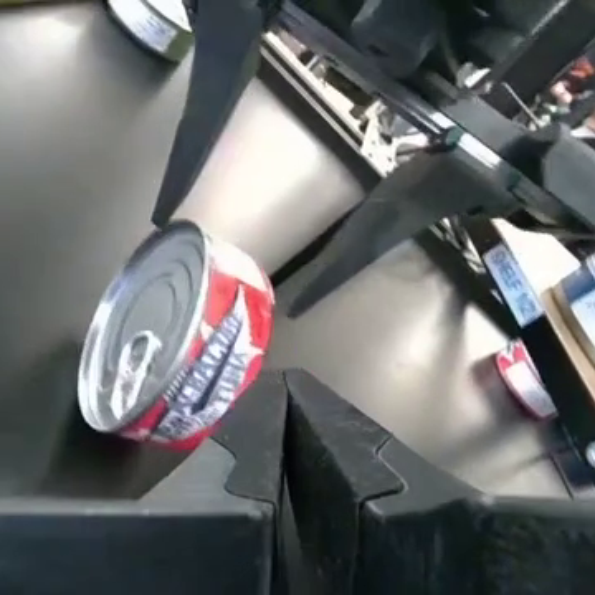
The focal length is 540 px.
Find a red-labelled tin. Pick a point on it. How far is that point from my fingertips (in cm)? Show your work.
Where the fingertips would meet: pixel (288, 395), depth ≈ 11.0 cm
Red-labelled tin: pixel (177, 337), depth ≈ 16.3 cm
Forward = object depth - fingertip depth = 16.3 - 11.0 = 5.3 cm
Right of the fingertips ≈ -2.9 cm
Down from the fingertips ≈ -0.8 cm
Total distance = sqrt(forward^2 + right^2 + down^2) = sqrt(5.3^2 + (-2.9)^2 + (-0.8)^2) = 6.1 cm
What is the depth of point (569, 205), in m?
0.159
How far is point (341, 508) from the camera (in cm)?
6.5
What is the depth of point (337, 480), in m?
0.066
